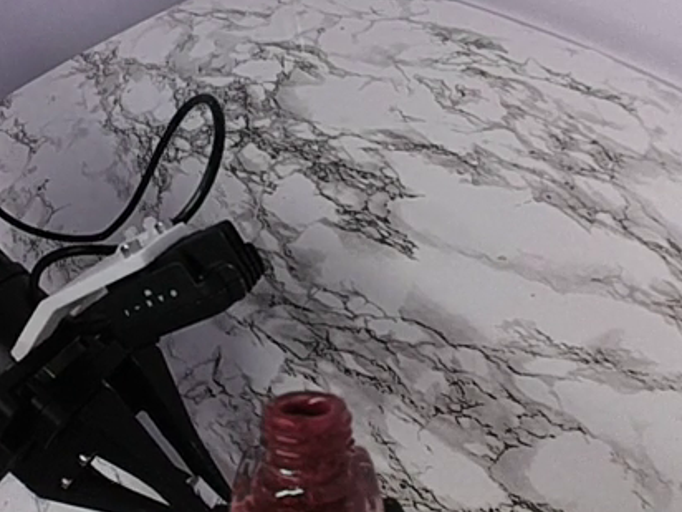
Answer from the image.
pixel (297, 106) camera range: 49 centimeters
pixel (477, 52) depth value: 53 centimeters
pixel (12, 433) depth (from camera): 17 centimeters
camera-to-pixel (634, 431) distance: 26 centimeters
camera-to-pixel (568, 492) distance: 25 centimeters
pixel (568, 492) to pixel (449, 174) straight line: 24 centimeters
camera-to-pixel (320, 136) distance: 46 centimeters
